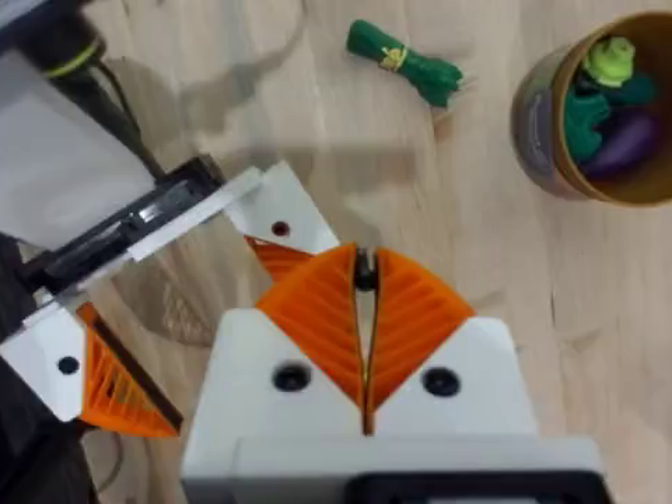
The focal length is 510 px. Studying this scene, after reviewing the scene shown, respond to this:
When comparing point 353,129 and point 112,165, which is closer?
point 112,165

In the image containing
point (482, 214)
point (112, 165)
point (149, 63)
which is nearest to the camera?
point (112, 165)

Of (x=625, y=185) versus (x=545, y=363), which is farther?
(x=545, y=363)

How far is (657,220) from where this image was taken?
48.3 cm

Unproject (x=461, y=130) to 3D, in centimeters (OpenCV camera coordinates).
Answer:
(11.1, -10.7, 44.7)

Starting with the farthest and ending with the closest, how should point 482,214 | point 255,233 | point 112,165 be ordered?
point 482,214
point 255,233
point 112,165

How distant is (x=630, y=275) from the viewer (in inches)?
19.29

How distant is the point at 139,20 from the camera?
15.90 inches

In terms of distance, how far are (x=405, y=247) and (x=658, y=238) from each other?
9.89 inches

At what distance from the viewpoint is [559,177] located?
0.395m

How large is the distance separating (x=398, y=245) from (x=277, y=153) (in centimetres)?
13.4

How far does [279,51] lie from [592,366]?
16.49 inches

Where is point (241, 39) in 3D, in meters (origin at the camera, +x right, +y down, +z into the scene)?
(-0.076, -0.172, 0.414)

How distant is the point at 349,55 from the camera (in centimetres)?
42.5

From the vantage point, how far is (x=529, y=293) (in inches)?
18.96

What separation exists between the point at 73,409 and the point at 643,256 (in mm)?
491

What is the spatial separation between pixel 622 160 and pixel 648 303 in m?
0.164

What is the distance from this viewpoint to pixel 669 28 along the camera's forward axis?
0.360 m

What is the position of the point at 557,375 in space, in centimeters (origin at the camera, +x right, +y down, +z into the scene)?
(21.9, 12.2, 50.1)

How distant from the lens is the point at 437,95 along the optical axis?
0.428m

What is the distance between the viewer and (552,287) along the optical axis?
19.03 inches

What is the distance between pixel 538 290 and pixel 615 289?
80mm

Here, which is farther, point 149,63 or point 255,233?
point 149,63
